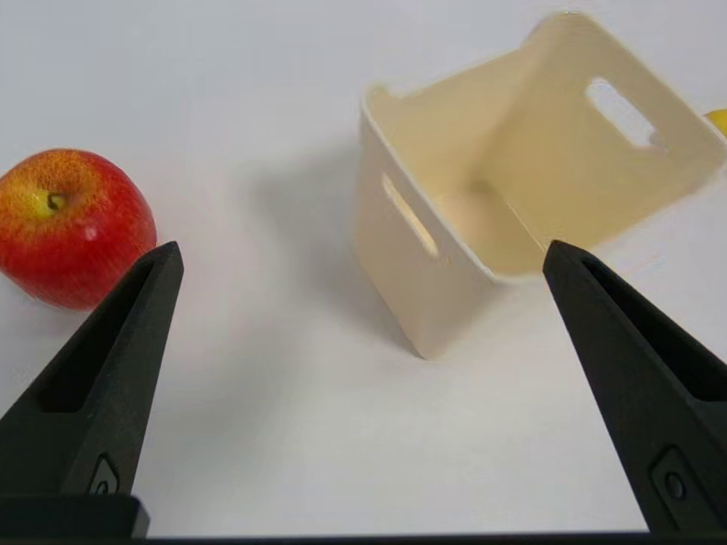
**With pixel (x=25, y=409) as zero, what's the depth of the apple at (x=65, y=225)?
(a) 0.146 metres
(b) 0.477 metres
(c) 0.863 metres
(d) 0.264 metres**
a

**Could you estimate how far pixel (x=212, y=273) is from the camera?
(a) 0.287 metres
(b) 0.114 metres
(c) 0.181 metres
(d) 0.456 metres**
a

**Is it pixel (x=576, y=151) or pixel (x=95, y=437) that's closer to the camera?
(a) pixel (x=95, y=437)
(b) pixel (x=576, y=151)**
a

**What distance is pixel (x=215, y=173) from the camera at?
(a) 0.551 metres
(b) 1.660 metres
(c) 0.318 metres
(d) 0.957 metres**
c

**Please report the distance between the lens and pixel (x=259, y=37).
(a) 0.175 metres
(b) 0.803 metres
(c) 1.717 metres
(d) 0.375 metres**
d

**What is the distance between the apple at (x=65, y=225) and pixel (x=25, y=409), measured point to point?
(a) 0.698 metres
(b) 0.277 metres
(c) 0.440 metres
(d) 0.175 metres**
d

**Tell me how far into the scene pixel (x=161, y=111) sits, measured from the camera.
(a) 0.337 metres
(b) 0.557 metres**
a

